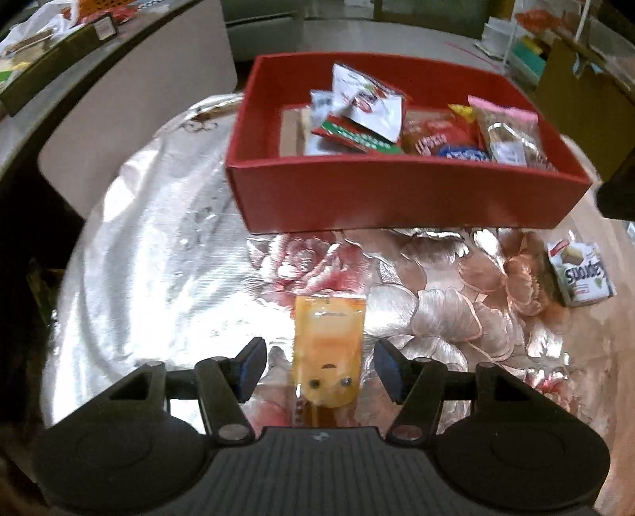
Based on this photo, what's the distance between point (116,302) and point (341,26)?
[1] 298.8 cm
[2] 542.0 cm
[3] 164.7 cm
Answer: 3
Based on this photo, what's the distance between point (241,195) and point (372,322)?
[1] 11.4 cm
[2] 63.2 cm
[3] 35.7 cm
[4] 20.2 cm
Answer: 1
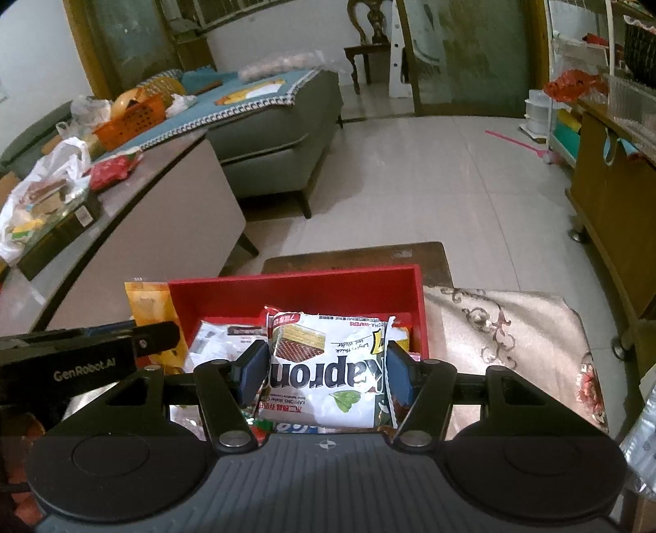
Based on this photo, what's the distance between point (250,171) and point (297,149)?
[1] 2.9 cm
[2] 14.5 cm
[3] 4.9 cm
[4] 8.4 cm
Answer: 2
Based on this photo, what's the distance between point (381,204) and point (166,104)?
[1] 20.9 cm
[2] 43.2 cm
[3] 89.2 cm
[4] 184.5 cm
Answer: 3
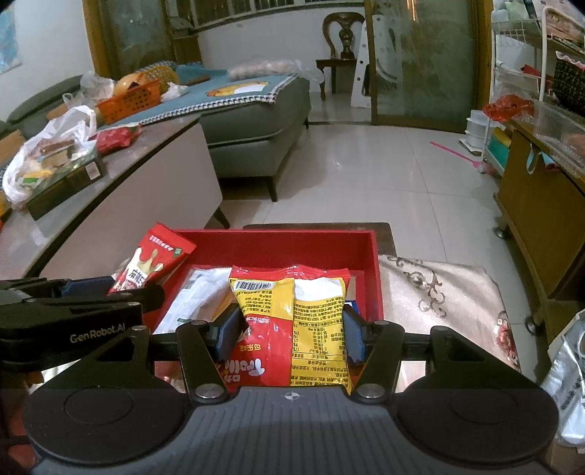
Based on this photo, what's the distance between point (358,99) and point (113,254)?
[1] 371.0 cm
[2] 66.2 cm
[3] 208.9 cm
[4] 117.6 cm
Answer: 3
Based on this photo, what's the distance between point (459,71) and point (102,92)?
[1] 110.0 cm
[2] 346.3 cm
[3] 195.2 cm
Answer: 3
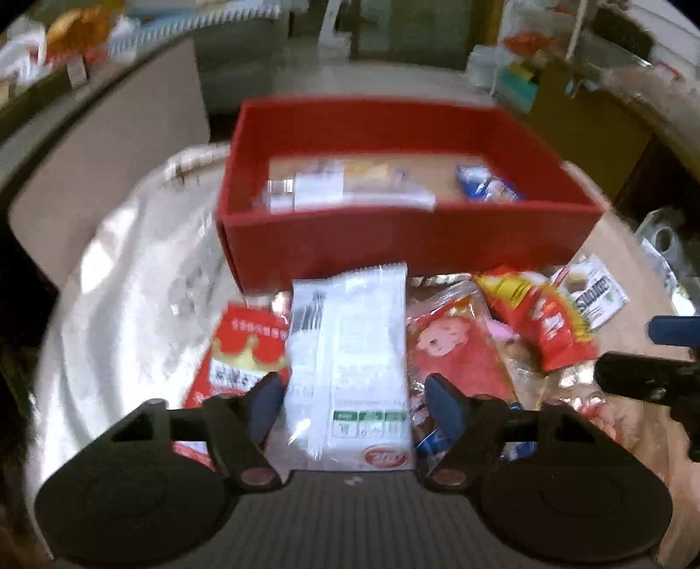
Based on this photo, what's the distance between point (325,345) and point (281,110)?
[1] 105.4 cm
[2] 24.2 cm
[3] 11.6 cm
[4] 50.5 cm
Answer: 2
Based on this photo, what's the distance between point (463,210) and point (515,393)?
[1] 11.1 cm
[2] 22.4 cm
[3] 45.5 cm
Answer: 1
